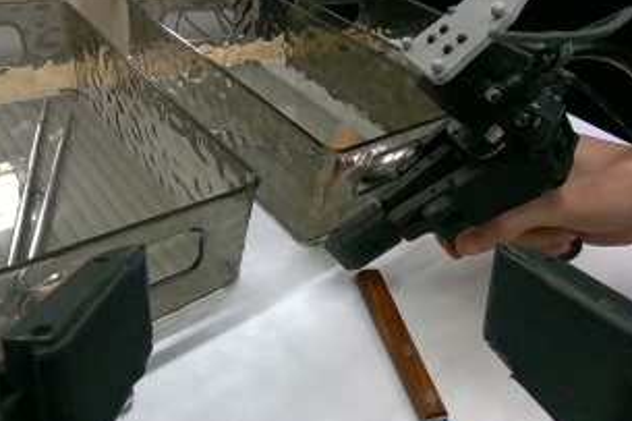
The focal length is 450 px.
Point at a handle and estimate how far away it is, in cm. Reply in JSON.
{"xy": [417, 378], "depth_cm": 23.6}
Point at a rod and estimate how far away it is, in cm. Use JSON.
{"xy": [38, 133], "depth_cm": 34.2}
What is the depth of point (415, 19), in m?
0.547
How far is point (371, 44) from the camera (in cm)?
42.7
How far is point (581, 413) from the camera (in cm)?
7.4
